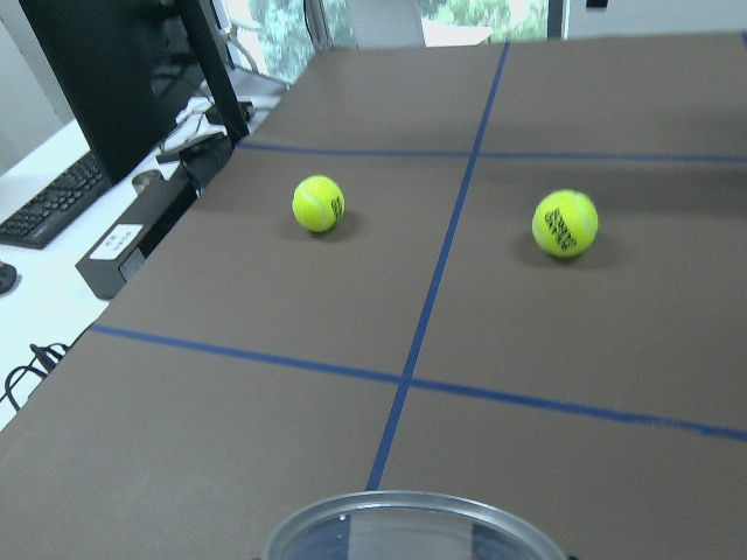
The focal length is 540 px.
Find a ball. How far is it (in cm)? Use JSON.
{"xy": [566, 221], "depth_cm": 57.9}
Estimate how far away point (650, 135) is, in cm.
76.7
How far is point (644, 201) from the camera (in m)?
0.667
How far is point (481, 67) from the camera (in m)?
1.010
